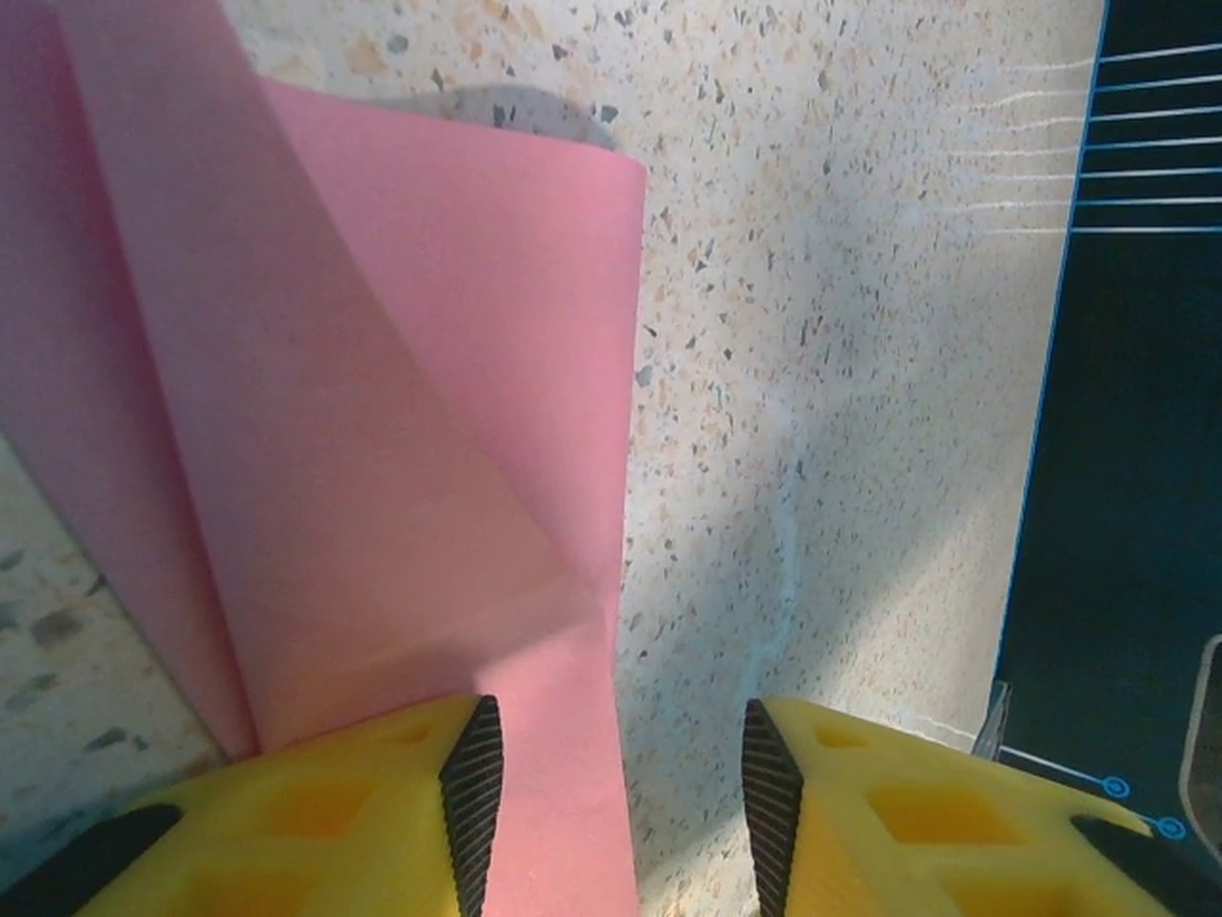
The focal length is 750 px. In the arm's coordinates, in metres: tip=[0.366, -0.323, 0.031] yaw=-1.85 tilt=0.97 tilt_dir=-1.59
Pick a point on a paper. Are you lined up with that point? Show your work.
Paper: at (382, 478)
Spot straight below the gripper: (520, 686)
Offset right in the picture ≈ -0.019 m
Offset up in the picture ≈ 0.035 m
Picture right, in the arm's axes = (cos(yaw), sin(yaw)) = (cos(-1.85), sin(-1.85)) = (-0.276, -0.961)
Picture up, in the arm's axes = (-sin(yaw), cos(yaw)) = (0.961, -0.276)
Move = offset right * picture right + offset up * picture up = -0.019 * (-0.276, -0.961) + 0.035 * (0.961, -0.276) = (0.039, 0.009) m
Target = tip + move = (0.366, -0.323) + (0.039, 0.009) = (0.405, -0.314) m
Length of the move = sqrt(0.039^2 + 0.009^2) = 0.040 m
Lined up (within 0.02 m)? 0.040 >= 0.02, so no
